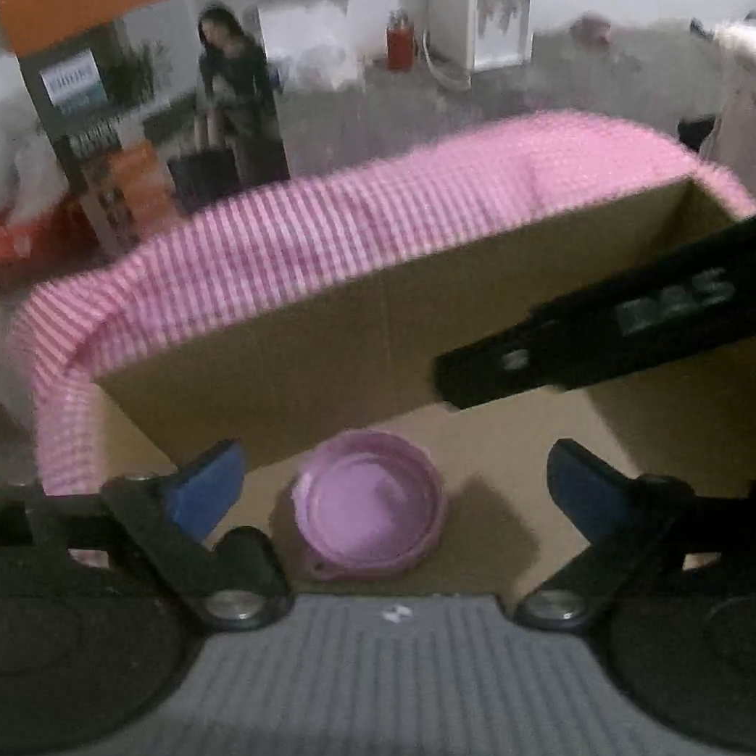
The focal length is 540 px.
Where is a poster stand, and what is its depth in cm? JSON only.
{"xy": [138, 80], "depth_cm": 80.5}
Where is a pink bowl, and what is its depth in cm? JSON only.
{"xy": [370, 501], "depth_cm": 25.8}
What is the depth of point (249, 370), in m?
0.221
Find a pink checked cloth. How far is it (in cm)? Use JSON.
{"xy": [355, 218], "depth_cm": 36.1}
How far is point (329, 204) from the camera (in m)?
0.370
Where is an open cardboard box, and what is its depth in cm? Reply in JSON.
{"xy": [391, 334], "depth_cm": 24.4}
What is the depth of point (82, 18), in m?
0.673
